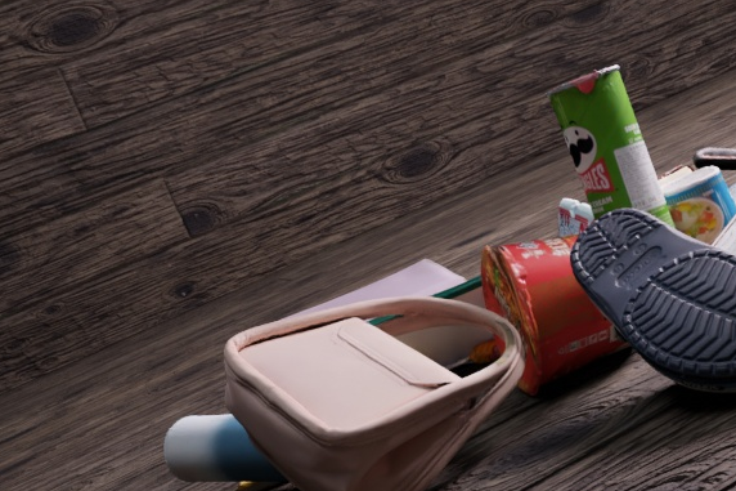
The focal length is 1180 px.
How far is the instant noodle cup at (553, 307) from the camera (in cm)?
104.9
